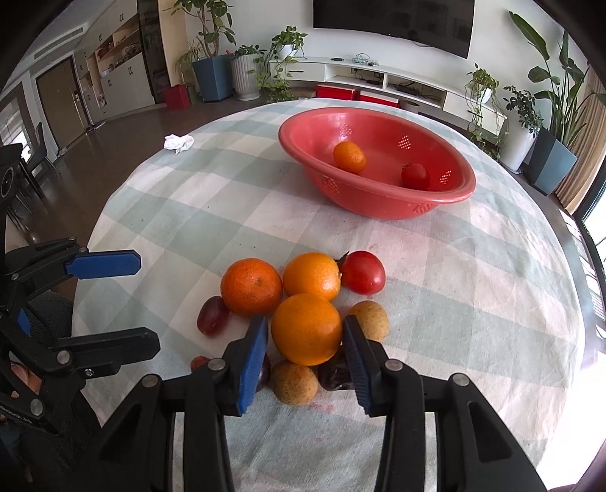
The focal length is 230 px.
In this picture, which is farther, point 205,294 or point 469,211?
point 469,211

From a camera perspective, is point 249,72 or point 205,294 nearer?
point 205,294

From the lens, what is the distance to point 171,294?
0.528 ft

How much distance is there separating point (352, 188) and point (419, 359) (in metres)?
0.129

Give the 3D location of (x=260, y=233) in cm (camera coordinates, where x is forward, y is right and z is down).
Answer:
(19.7, -3.8, -2.5)

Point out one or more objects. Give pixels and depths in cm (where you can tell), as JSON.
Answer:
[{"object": "crumpled white tissue", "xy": [179, 142], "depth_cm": 27.9}, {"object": "checked tablecloth", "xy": [189, 205], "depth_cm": 21.9}, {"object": "red tomato", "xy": [363, 271], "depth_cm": 14.4}, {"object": "red bowl", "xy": [379, 209], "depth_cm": 17.3}, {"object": "low white TV shelf", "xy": [379, 75]}]

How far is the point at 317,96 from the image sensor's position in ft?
5.739

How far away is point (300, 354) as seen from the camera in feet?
0.352

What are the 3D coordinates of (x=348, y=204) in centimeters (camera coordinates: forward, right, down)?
(18.8, 3.7, -4.8)

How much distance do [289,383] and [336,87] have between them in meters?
2.213

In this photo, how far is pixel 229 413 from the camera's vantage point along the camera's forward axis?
6.5cm

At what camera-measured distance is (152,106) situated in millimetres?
2228

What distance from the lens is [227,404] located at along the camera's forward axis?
6.4 cm

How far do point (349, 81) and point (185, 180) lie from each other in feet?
6.553

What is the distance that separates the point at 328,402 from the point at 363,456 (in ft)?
0.141

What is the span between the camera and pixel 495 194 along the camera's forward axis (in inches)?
9.73

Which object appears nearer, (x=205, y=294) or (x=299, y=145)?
(x=205, y=294)

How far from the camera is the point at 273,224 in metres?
0.202
